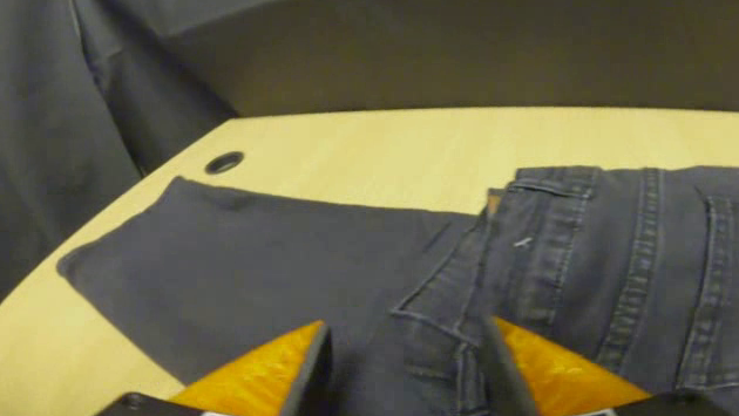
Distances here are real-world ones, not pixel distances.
the point at <188, 402>–the point at <496, 11> distance: 39cm
the point at <177, 409>–the point at <252, 313> distance: 15cm
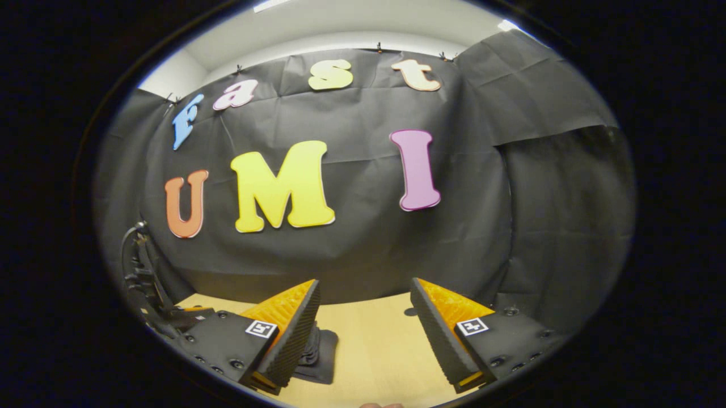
the point at <406, 155>–the point at <243, 241> distance: 65cm
the point at <434, 318>–the point at <319, 152> distance: 58cm
